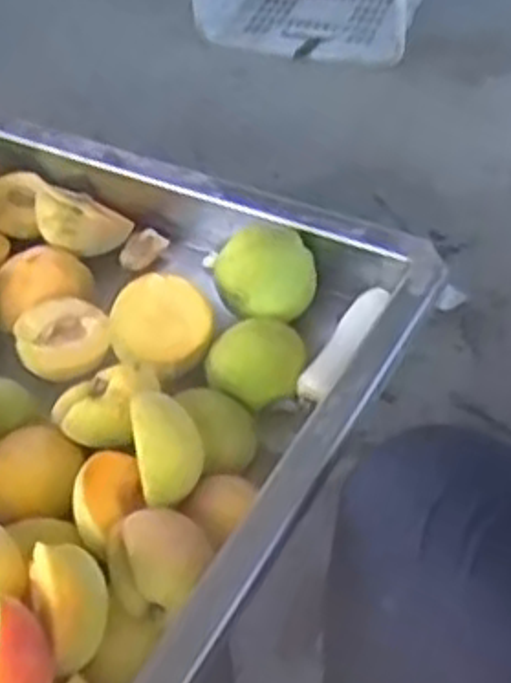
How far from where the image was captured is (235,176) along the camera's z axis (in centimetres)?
191.8

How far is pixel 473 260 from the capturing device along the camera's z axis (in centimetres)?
136.7

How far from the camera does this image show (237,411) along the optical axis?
61.3 centimetres

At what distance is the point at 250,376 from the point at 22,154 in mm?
261

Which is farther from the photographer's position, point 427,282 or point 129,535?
point 427,282

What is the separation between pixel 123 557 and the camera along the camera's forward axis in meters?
0.498

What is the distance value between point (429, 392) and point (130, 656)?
2.122 feet

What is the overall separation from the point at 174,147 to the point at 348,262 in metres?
1.328

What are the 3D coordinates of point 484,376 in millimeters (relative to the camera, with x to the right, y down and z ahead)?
(246, 36, 1115)

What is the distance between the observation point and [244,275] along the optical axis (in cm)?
63.1

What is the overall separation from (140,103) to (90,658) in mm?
1523

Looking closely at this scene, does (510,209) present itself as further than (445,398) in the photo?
Yes

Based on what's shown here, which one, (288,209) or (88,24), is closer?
(288,209)

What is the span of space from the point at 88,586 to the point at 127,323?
0.589ft

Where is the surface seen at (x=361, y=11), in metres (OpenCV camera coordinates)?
(0.169, -0.524, 1.604)

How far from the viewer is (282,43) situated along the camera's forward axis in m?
1.616

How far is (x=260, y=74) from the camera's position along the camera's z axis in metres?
1.667

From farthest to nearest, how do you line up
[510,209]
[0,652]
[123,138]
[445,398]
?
[123,138], [510,209], [445,398], [0,652]

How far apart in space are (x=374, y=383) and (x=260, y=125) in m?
1.274

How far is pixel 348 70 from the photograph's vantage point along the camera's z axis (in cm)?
155.9

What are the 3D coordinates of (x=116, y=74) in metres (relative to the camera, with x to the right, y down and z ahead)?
(-0.253, -0.487, 1.855)

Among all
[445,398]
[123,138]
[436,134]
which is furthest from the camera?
[123,138]

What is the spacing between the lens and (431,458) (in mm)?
501
